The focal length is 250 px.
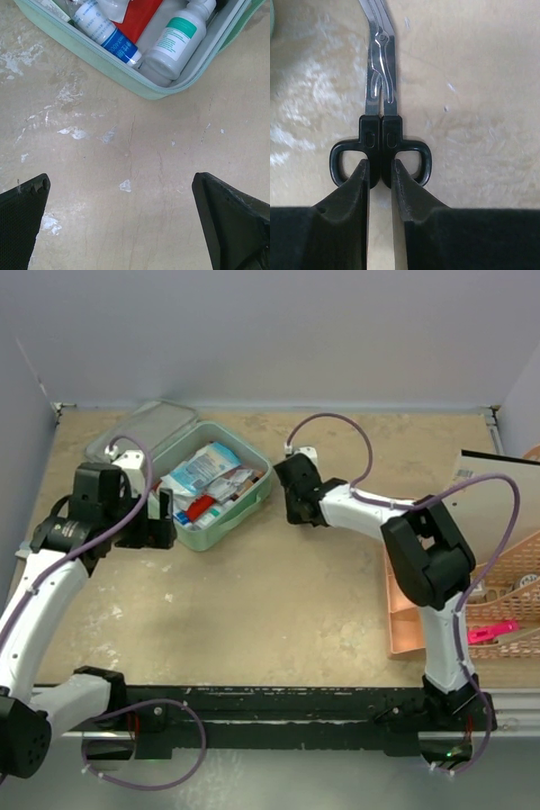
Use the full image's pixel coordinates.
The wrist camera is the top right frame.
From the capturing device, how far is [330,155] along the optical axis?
147mm

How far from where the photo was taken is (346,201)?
0.269 feet

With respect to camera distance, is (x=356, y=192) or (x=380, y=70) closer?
(x=356, y=192)

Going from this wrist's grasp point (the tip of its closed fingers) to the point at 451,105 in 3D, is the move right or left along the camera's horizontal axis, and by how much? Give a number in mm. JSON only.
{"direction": "right", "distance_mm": 42}

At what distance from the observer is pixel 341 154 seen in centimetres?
14.8

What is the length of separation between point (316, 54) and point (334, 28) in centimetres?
1.7

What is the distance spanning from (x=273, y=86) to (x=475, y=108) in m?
0.120

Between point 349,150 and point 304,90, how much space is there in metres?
0.044

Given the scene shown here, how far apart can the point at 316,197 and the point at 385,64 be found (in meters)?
0.093

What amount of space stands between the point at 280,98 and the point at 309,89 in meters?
0.018

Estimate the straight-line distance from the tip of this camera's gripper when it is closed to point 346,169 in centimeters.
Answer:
2.2

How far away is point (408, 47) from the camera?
0.459ft

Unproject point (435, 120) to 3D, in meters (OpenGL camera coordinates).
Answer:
(0.018, 0.009, -0.151)

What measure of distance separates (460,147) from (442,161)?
0.048 ft

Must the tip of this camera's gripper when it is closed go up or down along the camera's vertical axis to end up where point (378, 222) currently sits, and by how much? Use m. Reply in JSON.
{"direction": "down", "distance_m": 0.041}

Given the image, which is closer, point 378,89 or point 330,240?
point 330,240

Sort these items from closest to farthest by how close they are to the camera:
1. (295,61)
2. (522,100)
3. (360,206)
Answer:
(360,206), (295,61), (522,100)

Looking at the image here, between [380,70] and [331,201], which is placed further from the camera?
[380,70]

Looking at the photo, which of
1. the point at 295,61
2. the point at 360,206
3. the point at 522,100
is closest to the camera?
the point at 360,206

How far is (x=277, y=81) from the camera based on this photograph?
135 millimetres

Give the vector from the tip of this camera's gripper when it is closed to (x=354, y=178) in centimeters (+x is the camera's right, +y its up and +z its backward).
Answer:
(-0.8, -0.2, 4.1)

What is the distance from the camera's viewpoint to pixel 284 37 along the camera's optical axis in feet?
0.428

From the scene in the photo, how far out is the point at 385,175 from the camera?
0.493ft

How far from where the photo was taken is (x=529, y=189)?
6.66 inches

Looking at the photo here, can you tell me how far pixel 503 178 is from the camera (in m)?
0.165

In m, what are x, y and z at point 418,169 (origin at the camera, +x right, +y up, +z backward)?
(0.008, -0.022, -0.156)

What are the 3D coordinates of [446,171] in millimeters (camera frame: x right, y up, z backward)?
(26, -23, -159)
